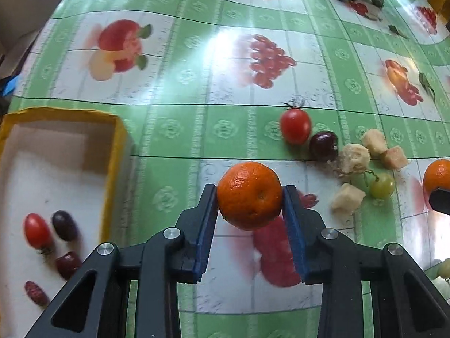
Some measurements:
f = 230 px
Edge to edge, the mandarin at (248, 190) spans 1.3 inches.
By my estimate, the mandarin at (248, 190) is 4.1 inches from the camera.
The distance between the lens and the red tomato at (295, 125) is 7.8 inches.
To fit around the red tomato at (295, 125), the fingers should spread 1.1 inches.
